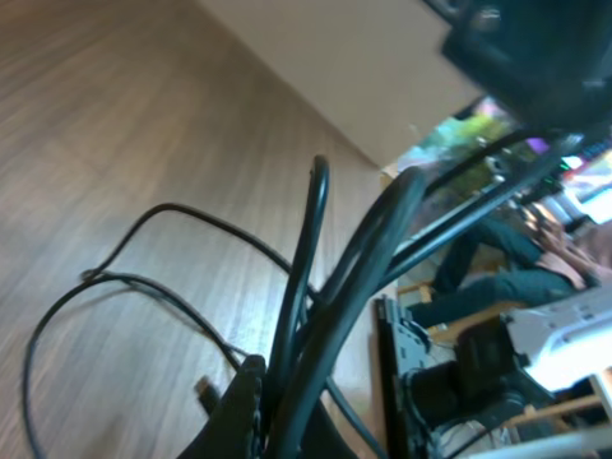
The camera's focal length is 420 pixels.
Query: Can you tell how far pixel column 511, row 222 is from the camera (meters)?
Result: 1.875 meters
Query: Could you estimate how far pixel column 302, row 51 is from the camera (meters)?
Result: 0.752 meters
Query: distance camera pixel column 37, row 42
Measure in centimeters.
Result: 38.6 centimeters
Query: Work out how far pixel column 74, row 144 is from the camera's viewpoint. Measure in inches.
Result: 14.1 inches
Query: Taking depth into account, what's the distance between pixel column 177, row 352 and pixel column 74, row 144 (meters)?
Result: 0.207 meters
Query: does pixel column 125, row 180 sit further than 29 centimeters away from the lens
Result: yes
